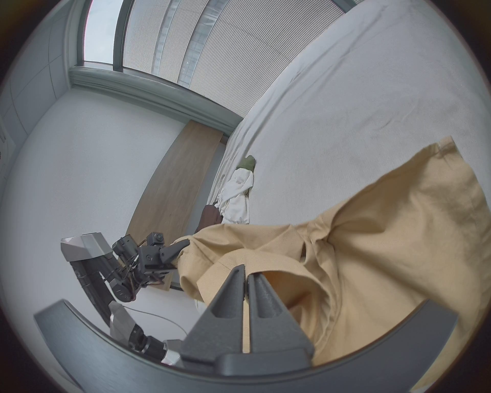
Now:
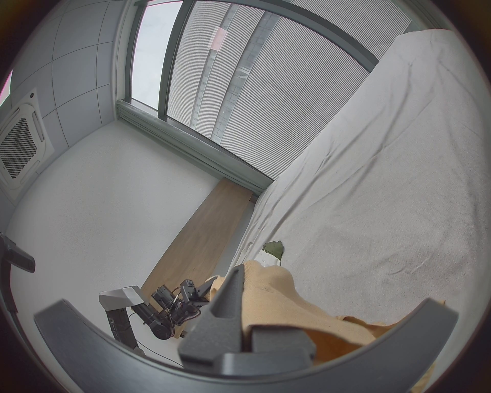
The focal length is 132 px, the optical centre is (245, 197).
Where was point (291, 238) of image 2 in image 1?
[262, 149]
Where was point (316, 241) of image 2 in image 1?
[288, 137]
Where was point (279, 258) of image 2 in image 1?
[252, 170]
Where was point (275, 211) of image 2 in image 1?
[246, 138]
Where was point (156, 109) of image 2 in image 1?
[110, 63]
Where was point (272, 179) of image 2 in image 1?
[242, 117]
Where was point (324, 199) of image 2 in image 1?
[294, 103]
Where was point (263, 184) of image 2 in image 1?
[233, 122]
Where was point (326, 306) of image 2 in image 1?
[310, 189]
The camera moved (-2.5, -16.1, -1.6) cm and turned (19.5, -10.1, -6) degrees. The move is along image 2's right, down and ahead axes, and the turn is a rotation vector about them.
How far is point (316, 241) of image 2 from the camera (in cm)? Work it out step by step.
Same point in image 1: (288, 137)
Lens distortion: too large to triangulate
Depth by eye ≈ 35.3 cm
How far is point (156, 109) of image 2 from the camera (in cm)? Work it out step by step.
Same point in image 1: (110, 63)
Lens distortion: too large to triangulate
Depth by eye ≈ 137.5 cm
